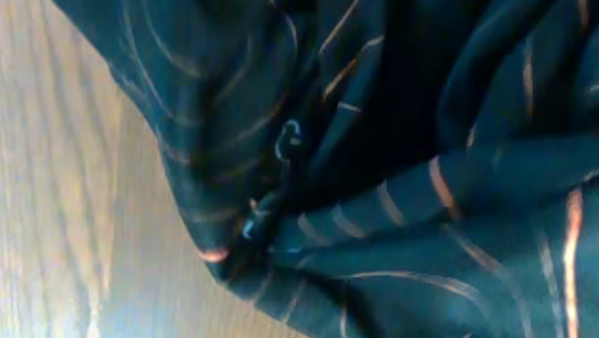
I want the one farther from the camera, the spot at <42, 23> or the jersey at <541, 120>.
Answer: The spot at <42, 23> is the more distant one.
